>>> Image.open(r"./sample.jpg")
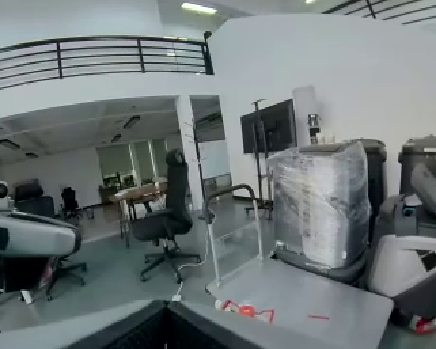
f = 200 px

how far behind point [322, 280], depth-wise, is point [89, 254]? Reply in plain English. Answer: Compared with point [322, 280], point [89, 254] is farther from the lens by 1.07 metres.
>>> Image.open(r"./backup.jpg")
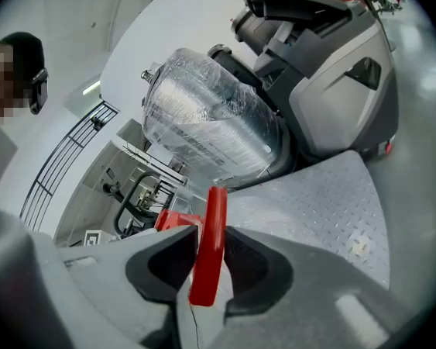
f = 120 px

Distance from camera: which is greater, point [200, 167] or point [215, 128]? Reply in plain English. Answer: Of point [200, 167] and point [215, 128], the one with the larger depth is point [200, 167].
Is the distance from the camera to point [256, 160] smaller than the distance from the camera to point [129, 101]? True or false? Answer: true
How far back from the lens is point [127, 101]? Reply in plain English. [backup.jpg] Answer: From the lens, point [127, 101] is about 2.28 metres away.
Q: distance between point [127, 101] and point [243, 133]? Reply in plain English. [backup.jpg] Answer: distance from point [127, 101] to point [243, 133] is roughly 3.44 metres
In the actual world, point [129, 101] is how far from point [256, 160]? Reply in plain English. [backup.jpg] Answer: The distance from point [129, 101] to point [256, 160] is 3.43 metres.
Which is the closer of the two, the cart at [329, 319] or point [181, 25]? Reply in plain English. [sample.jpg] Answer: From the camera's viewpoint, the closer of the cart at [329, 319] and point [181, 25] is the cart at [329, 319].
